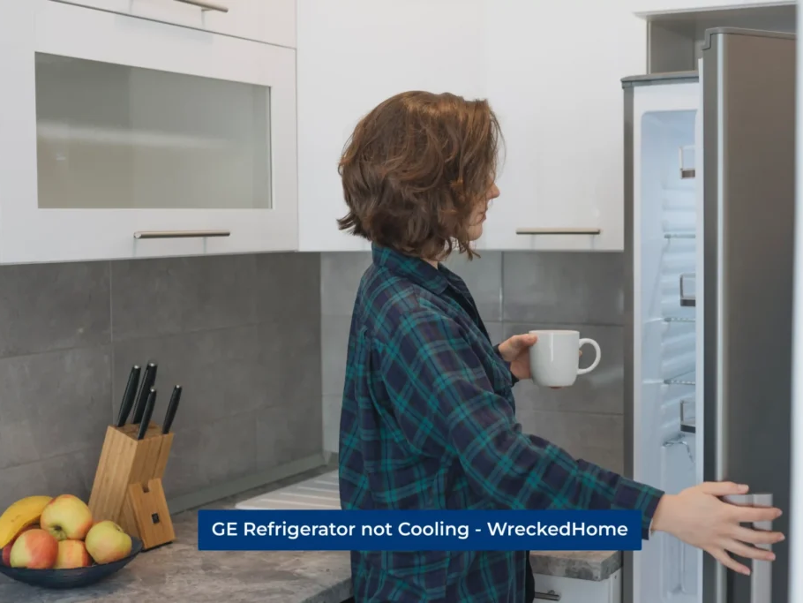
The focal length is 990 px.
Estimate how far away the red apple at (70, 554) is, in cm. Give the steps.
Opposite edges: (55, 561), (90, 561)
True size: about 5.5 cm
Size in the image = 90 - 55 = 35 px
Distance from the camera = focal length * true size / size in the image = 990 * 5.5 / 35 = 155.6 cm
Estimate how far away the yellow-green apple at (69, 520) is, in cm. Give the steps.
Opposite edges: (39, 518), (93, 518)
True size: about 8.6 cm
Size in the image = 93 - 39 = 54 px
Distance from the camera = focal length * true size / size in the image = 990 * 8.6 / 54 = 157.7 cm
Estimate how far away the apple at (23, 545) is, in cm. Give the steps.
Opposite edges: (3, 549), (45, 549)
True size: about 6.6 cm
Size in the image = 45 - 3 = 42 px
Distance from the camera = focal length * true size / size in the image = 990 * 6.6 / 42 = 155.6 cm
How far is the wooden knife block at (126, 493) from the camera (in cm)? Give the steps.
Opposite edges: (150, 423), (150, 549)
True size: about 23.0 cm
Size in the image = 549 - 423 = 126 px
Distance from the camera = focal length * true size / size in the image = 990 * 23.0 / 126 = 180.7 cm
